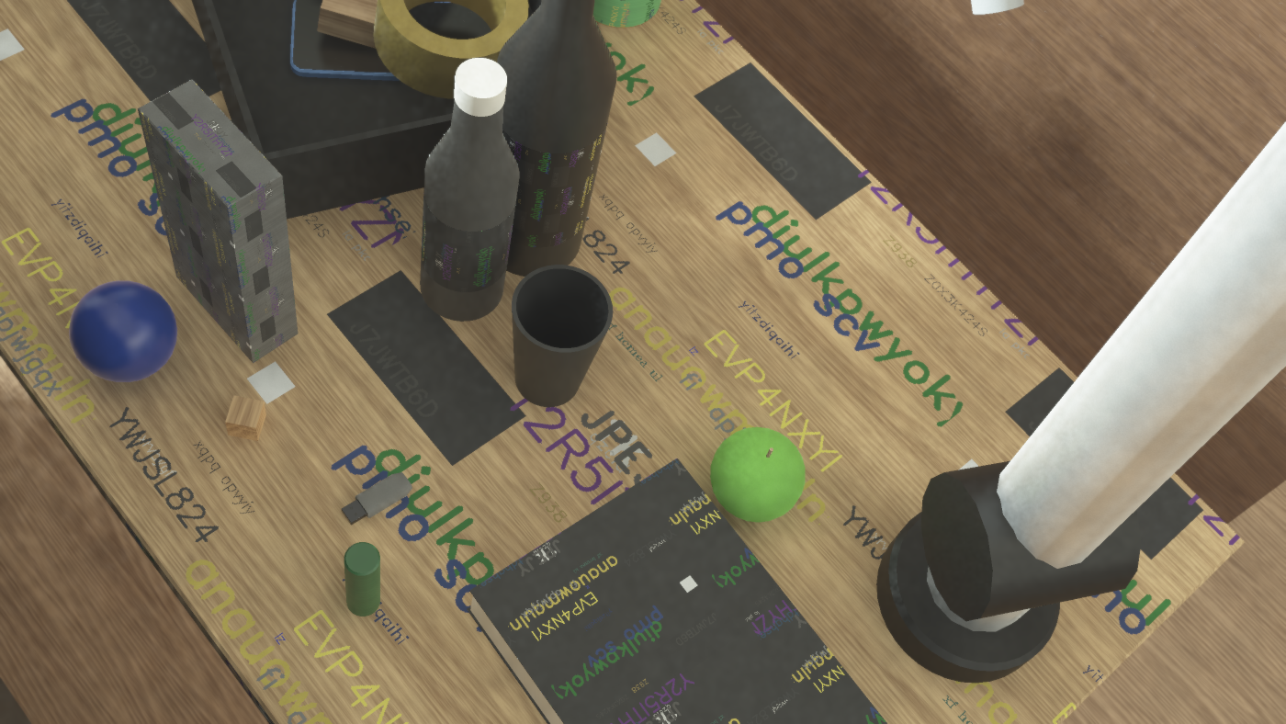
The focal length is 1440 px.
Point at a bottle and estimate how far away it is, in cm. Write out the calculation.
Pixel: (469, 199)
Edge pixels: (425, 183), (517, 195)
Apparent span = √((517 − 425)² + (195 − 183)²) = 93 px
True span ≈ 5.8 cm
Depth = focal length × true span / apparent span = 1440 × 5.8 / 93 = 89.8 cm
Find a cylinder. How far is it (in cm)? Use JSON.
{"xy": [362, 579], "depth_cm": 85.2}
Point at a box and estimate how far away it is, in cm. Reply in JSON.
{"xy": [222, 218], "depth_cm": 84.1}
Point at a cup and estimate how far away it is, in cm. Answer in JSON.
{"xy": [558, 322], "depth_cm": 99.2}
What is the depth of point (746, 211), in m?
1.11
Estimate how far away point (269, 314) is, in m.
0.95
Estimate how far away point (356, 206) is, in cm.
105.7
